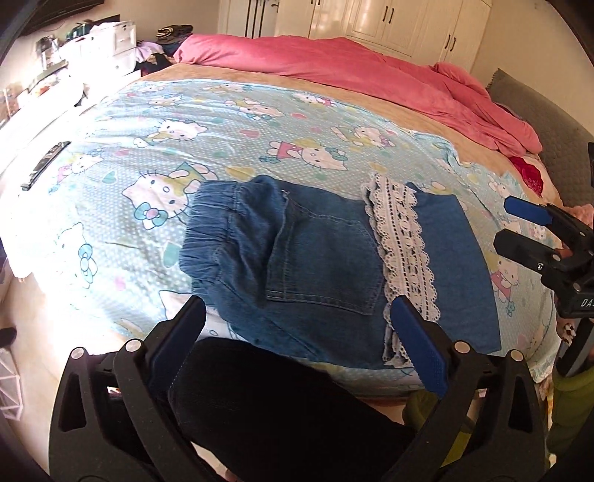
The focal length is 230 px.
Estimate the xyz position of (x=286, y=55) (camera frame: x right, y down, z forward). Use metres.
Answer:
(-0.036, -0.626, 0.606)

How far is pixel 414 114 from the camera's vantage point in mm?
651

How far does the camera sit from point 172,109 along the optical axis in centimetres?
37.5

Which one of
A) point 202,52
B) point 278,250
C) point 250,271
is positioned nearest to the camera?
point 250,271

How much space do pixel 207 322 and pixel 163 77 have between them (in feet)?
2.683

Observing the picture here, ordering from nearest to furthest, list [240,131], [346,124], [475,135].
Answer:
1. [240,131]
2. [346,124]
3. [475,135]

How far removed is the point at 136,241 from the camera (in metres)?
0.195

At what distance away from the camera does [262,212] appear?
7.19 inches

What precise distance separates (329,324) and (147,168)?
0.291 meters

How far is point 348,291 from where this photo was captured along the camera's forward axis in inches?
7.24

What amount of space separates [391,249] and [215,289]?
0.156m

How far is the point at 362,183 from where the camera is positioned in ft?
1.019

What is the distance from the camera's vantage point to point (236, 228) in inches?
6.34

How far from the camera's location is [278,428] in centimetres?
11.8

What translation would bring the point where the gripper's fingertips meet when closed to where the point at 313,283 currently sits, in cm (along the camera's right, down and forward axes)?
(1.3, 0.1, 4.1)

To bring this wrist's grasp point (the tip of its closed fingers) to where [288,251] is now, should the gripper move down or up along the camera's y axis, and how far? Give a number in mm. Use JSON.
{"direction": "up", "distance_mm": 23}

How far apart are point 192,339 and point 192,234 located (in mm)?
93

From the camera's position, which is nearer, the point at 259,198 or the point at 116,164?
the point at 259,198

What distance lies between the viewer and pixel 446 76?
772mm

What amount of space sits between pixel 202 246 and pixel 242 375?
10.3 cm

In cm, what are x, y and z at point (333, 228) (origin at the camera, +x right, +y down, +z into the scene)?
(3.7, -0.8, 22.5)

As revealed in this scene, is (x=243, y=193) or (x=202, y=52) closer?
(x=243, y=193)

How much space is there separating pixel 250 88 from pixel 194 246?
0.520 meters

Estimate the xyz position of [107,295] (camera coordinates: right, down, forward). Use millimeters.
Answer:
(-188, 58, 164)

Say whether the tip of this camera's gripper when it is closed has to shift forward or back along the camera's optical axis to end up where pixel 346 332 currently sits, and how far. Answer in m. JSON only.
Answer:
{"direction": "forward", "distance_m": 0.030}

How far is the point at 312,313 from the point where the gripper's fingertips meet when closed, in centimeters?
3.2

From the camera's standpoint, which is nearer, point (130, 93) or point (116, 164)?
point (116, 164)
